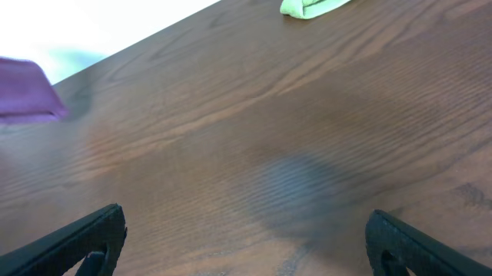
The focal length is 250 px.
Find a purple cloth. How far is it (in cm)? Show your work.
Position in the image: (31, 104)
Endpoints: (33, 63), (33, 122)
Apparent span = 122 - 63 = 59 px
Actual span ≈ 9.0 cm
Depth = focal length * actual span / apparent span = 250 * 9.0 / 59 = 38.1 cm
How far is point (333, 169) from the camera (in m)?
0.24
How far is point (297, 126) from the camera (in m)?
0.29
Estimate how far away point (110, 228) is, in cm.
8.6
